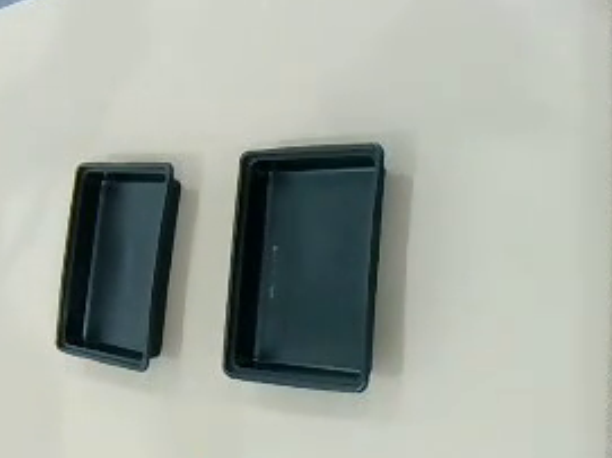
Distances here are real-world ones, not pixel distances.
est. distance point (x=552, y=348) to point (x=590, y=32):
23.3 cm
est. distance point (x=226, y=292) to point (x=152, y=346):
8.9 cm
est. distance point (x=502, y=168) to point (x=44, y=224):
53.9 cm
